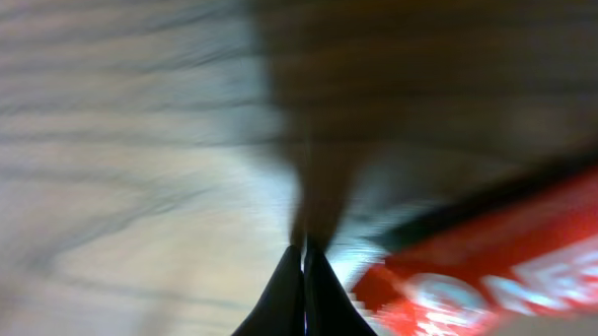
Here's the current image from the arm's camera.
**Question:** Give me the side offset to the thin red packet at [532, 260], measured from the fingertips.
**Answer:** right 5.4 centimetres

